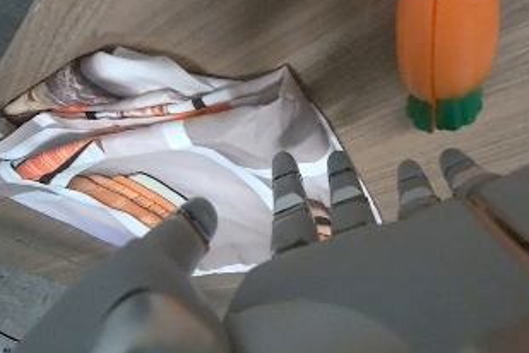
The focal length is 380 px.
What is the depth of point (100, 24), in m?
0.21
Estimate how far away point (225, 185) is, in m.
0.32
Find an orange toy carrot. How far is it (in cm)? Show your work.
Location: (449, 9)
Opposite edges: (398, 14), (499, 14)
Size in pixels = 499 - 398 = 101 px
Physical size: about 3.6 cm
Distance from the camera = focal length * physical size / size in pixels = 380 * 3.6 / 101 = 13.5 cm
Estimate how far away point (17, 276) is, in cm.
80.1
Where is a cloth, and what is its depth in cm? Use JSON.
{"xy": [141, 134], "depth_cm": 25.1}
